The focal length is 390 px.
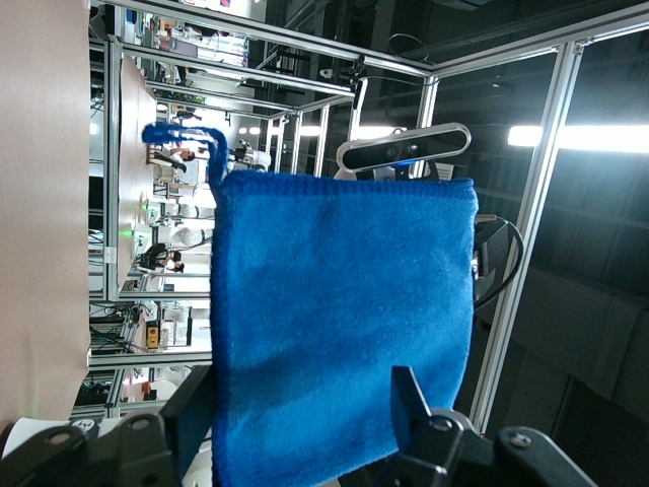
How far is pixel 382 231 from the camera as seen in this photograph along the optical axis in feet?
0.563

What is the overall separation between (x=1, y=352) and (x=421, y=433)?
816 millimetres

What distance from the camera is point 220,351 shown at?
0.476ft

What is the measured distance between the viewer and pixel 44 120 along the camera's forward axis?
2.711 feet

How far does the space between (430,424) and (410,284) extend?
0.078 metres

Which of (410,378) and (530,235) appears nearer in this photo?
(410,378)

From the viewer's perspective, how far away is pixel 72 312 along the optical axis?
3.636 ft

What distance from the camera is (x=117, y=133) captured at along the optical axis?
1.814 m

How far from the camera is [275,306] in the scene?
5.94 inches

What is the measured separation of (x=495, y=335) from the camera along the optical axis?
1.116m

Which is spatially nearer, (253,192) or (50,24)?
(253,192)

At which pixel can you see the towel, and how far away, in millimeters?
(345,305), 166 millimeters

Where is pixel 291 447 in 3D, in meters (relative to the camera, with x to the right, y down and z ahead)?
(-0.015, 0.081, 0.159)

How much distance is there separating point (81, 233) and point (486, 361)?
1266 mm

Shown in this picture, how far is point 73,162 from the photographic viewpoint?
1063 mm

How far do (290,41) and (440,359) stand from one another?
4.365 feet

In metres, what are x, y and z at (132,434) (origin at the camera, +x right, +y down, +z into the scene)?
(-0.054, 0.051, 0.107)

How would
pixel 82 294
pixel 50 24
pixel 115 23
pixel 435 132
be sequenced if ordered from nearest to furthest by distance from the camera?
pixel 435 132, pixel 50 24, pixel 82 294, pixel 115 23
